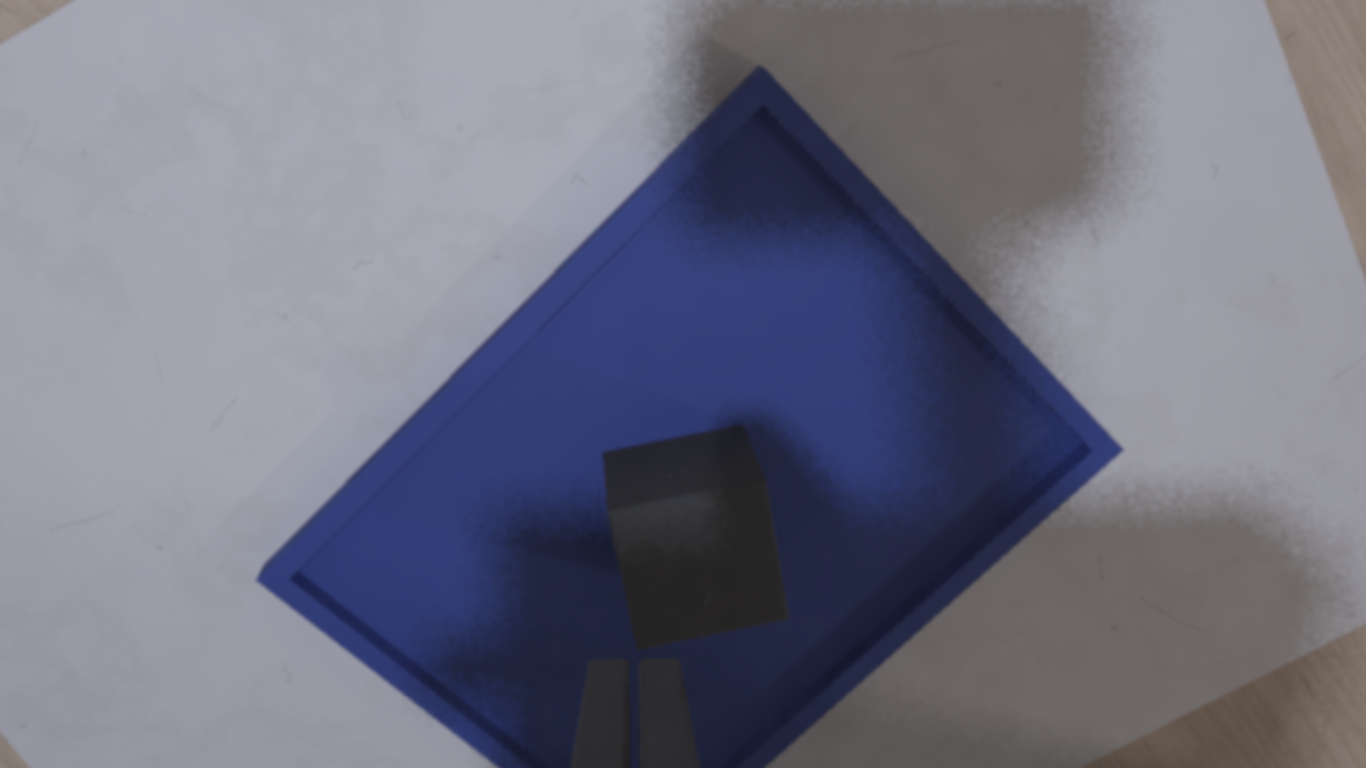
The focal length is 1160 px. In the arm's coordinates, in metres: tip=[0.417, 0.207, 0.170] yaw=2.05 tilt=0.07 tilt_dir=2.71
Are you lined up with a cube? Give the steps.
Cube: pixel (693, 536)
Going straight down, the gripper lands at: (592, 267)
Offset right in the image ≈ 0.024 m
Offset up in the image ≈ -0.064 m
Image right, in the arm's axes = (cos(yaw), sin(yaw)) = (cos(2.05), sin(2.05)) = (-0.461, 0.887)
Image up, in the arm's axes = (-sin(yaw), cos(yaw)) = (-0.887, -0.461)
Move = offset right × image right + offset up × image up = 0.024 × (-0.461, 0.887) + (-0.064) × (-0.887, -0.461) = (0.046, 0.051) m
Goal = tip + move = (0.417, 0.207) + (0.046, 0.051) = (0.463, 0.258) m
Distance to move = √(0.046² + 0.051²) = 0.069 m
Lined up (within 0.02 m)? 0.069 ≥ 0.02, so no
